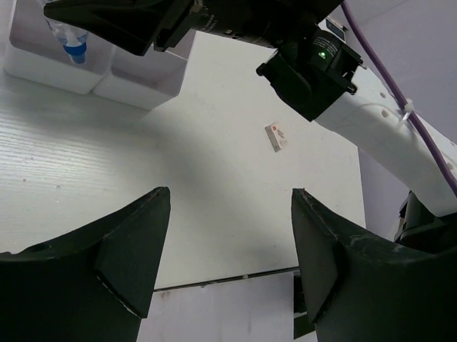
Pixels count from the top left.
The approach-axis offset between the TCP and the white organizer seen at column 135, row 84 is 0.226 meters.
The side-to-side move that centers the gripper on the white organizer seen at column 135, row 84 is 0.126 meters left.
